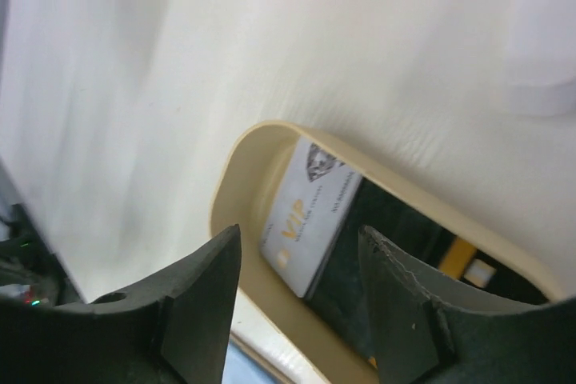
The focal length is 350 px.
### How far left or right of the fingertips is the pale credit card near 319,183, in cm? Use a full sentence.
The horizontal offset in the image from the tool tip to the pale credit card near 319,183 is 1.1 cm right.

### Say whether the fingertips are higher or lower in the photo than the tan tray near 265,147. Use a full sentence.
The fingertips are lower in the photo.

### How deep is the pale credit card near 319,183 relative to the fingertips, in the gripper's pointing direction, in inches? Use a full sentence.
The fingertips would draw even with the pale credit card near 319,183 after a forward move of 1.9 in.

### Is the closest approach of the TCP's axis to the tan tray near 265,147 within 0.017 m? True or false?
false

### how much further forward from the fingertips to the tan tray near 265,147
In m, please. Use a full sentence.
In the gripper's forward direction, the gap from the tips to the tan tray near 265,147 measures 0.073 m.

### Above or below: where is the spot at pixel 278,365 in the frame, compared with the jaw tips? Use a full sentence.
In the frame, the spot at pixel 278,365 is below the jaw tips.

